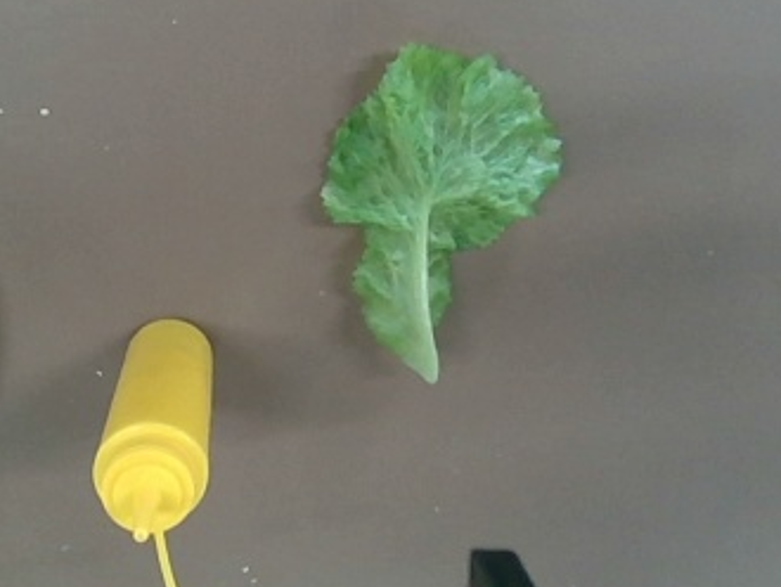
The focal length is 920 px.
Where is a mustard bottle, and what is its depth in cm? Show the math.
Location: (155, 446)
Opposite edges: (92, 476), (206, 482)
Size in the image = sqrt((206 - 92)^2 + (482 - 476)^2) = 114 px
Real size: about 4.6 cm
Distance = focal length * real size / size in the image = 920 * 4.6 / 114 = 37.1 cm
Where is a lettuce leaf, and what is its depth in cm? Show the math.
Location: (448, 155)
Opposite edges: (360, 299), (499, 65)
Size in the image = sqrt((499 - 360)^2 + (299 - 65)^2) = 272 px
Real size: about 14.1 cm
Distance = focal length * real size / size in the image = 920 * 14.1 / 272 = 47.7 cm
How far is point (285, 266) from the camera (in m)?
0.50
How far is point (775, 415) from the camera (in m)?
0.54
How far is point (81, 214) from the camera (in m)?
0.49
